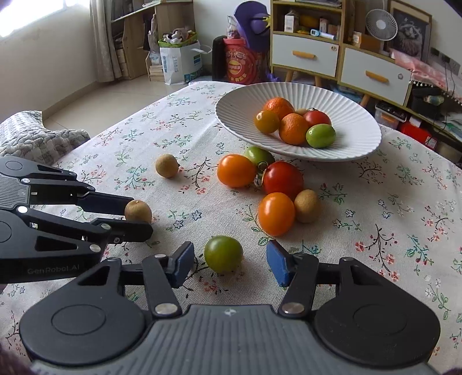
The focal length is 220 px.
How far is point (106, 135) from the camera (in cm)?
30.9
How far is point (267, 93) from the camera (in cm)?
30.0
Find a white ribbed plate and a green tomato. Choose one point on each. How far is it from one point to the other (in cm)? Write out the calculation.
White ribbed plate: pixel (357, 129), depth: about 22.7 cm
Green tomato: pixel (223, 254), depth: about 14.0 cm
Offset across the image: about 20.5 cm
Depth offset = 22.7 - 14.0 = 8.7 cm
Distance = sqrt(offset across the image^2 + depth offset^2) = sqrt(20.5^2 + 8.7^2) = 22.3 cm
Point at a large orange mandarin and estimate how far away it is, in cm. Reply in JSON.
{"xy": [281, 106], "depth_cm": 24.0}
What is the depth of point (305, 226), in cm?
17.3
